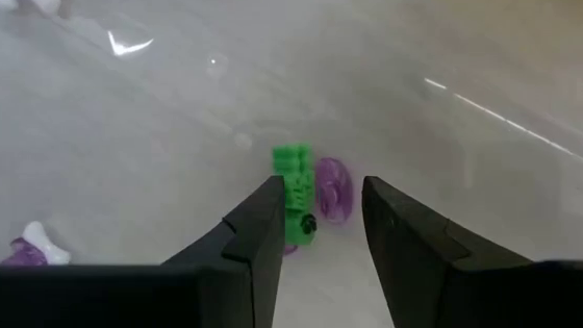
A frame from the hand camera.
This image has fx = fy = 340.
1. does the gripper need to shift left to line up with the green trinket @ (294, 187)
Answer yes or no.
Yes
